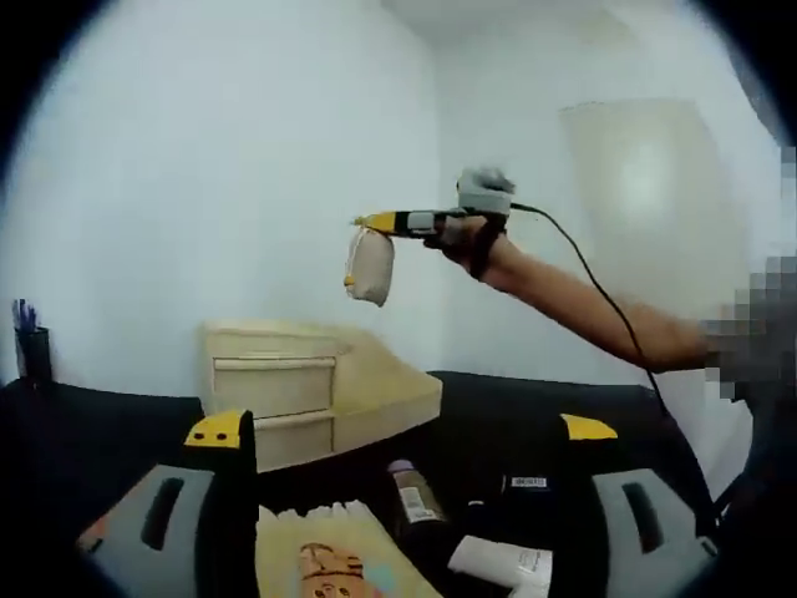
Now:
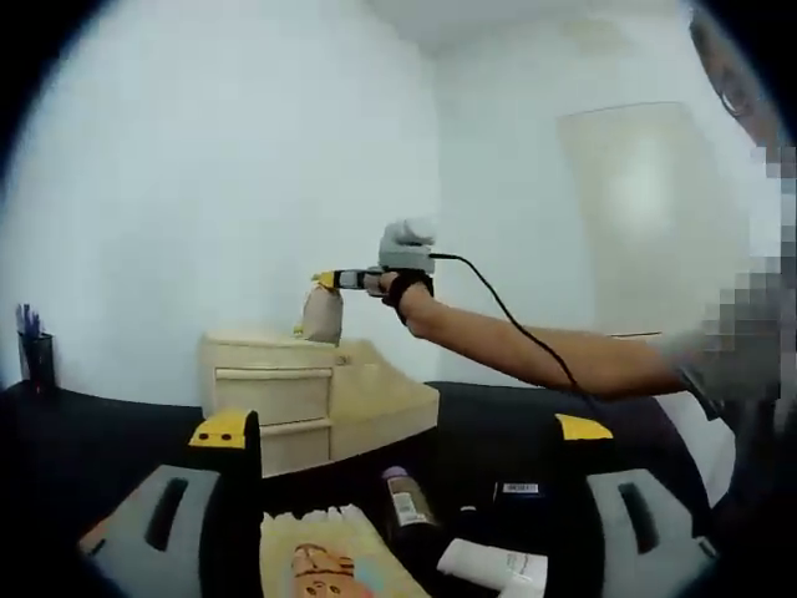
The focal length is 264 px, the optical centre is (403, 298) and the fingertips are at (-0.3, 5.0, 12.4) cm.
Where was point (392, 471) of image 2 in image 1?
[399, 464]
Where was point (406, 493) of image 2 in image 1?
[413, 487]
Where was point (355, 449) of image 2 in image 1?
[358, 440]
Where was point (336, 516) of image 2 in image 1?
[341, 512]
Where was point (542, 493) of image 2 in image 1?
[549, 487]
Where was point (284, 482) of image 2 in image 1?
[285, 477]
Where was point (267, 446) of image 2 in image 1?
[264, 442]
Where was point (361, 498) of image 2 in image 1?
[366, 493]
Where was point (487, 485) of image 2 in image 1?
[494, 478]
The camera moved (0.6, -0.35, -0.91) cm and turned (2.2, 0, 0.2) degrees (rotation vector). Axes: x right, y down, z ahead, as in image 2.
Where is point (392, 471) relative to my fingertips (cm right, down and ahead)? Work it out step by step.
In image 1: (399, 464)
Lens distortion: too large to triangulate
Depth by eye ≈ 21.3 cm
Right of the camera ≈ -1.0 cm
Down from the camera ≈ 16.5 cm
Offset = (right, down, depth) − fingertips = (-1.0, 16.5, 21.3) − (-0.3, 5.0, 12.4) = (-0.7, 11.5, 8.9) cm
Would closing now pinch that exact spot? no
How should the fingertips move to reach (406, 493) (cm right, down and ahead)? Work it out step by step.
In image 1: (413, 487)
Lens distortion: too large to triangulate
Depth by eye ≈ 16.7 cm
Right of the camera ≈ 0.2 cm
Down from the camera ≈ 15.4 cm
Offset = (right, down, depth) − fingertips = (0.2, 15.4, 16.7) − (-0.3, 5.0, 12.4) = (0.5, 10.4, 4.3) cm
Would closing now pinch that exact spot? no
